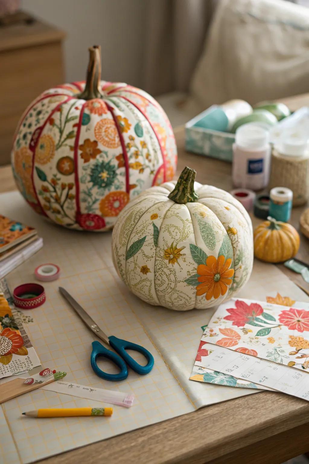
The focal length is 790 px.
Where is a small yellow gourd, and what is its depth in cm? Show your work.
Pixel: (275, 241)
Edges: (253, 240), (298, 242)
Size in the image = sqrt((298 - 253)^2 + (242 - 240)^2) = 45 px
Actual size: about 7.4 cm
Distance = focal length * actual size / size in the image = 790 * 7.4 / 45 = 129.9 cm
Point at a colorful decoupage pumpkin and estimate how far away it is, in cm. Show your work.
Pixel: (90, 149)
Edges: (21, 192), (160, 107)
Size in the image = sqrt((160 - 21)^2 + (192 - 107)^2) = 163 px
Actual size: about 26.8 cm
Distance = focal length * actual size / size in the image = 790 * 26.8 / 163 = 129.9 cm
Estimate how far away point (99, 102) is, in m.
1.301
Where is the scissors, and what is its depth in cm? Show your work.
Pixel: (114, 344)
Edges: (58, 288), (143, 375)
Size in the image = sqrt((143 - 58)^2 + (375 - 288)^2) = 122 px
Actual size: about 16.8 cm
Distance = focal length * actual size / size in the image = 790 * 16.8 / 122 = 108.8 cm
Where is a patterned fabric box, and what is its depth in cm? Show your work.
Pixel: (208, 139)
Edges: (187, 122), (232, 157)
Size in the image = sqrt((232 - 187)^2 + (157 - 122)^2) = 57 px
Actual size: about 11.6 cm
Distance = focal length * actual size / size in the image = 790 * 11.6 / 57 = 160.8 cm
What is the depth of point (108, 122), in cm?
128.3
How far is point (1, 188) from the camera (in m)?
1.540
